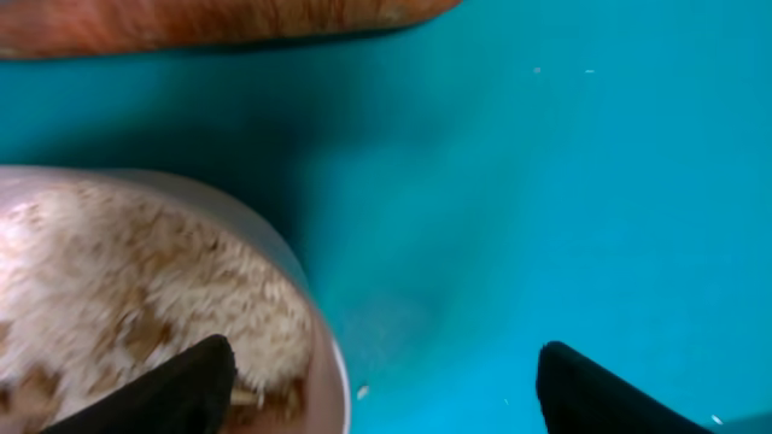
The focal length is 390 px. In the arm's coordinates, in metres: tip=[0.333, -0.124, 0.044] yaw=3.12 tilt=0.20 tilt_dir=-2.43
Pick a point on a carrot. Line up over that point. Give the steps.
Carrot: at (50, 28)
Where the gripper would land: (365, 275)
Gap right in the picture ≈ -0.072 m
Gap up in the picture ≈ 0.074 m
Picture right, in the arm's axes = (cos(yaw), sin(yaw)) = (cos(3.12), sin(3.12)) = (-1.000, 0.022)
Picture up, in the arm's axes = (-sin(yaw), cos(yaw)) = (-0.022, -1.000)
Move = gap right * picture right + gap up * picture up = -0.072 * (-1.000, 0.022) + 0.074 * (-0.022, -1.000) = (0.070, -0.076) m
Goal = tip + move = (0.333, -0.124) + (0.070, -0.076) = (0.403, -0.200) m
Distance to move = sqrt(0.070^2 + (-0.076)^2) = 0.103 m
Lined up already (within 0.02 m)? 0.103 >= 0.02, so no
